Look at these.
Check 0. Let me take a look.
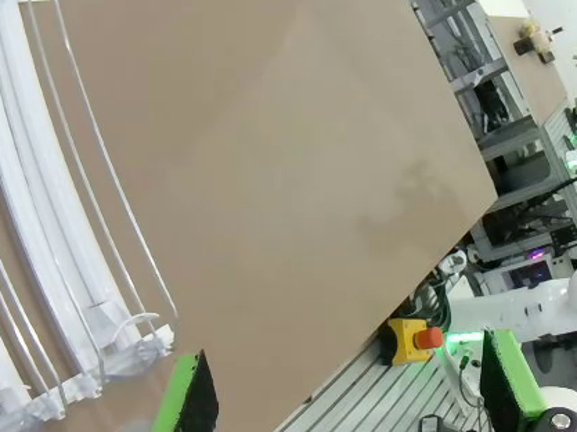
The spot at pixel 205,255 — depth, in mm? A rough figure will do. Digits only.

501

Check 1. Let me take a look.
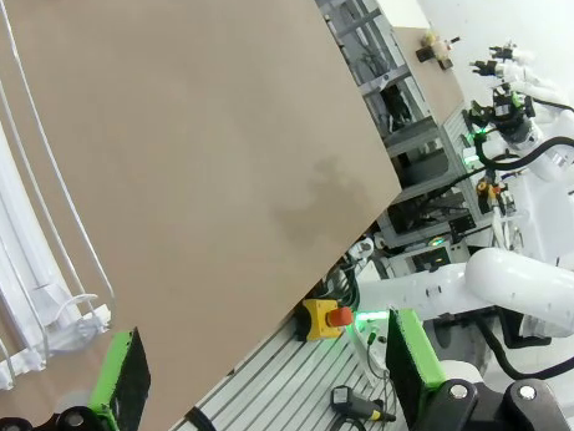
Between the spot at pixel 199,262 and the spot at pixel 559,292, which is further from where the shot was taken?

spot at pixel 559,292

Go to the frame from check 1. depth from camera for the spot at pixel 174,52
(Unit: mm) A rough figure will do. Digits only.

616

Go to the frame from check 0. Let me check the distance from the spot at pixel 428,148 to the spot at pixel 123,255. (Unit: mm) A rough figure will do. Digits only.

648

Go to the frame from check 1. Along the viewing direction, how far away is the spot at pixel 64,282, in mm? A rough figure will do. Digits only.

390

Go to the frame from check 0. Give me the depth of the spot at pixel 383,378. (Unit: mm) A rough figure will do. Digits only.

840

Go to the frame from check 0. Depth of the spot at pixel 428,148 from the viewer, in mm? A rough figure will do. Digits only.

911

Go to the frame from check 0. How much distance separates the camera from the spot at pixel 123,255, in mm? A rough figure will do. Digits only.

439

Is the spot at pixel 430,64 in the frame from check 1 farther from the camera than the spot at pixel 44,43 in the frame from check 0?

yes

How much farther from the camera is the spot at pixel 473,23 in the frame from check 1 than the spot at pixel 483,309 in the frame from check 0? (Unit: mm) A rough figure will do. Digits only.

2365

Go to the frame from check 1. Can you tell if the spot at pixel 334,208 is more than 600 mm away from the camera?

yes

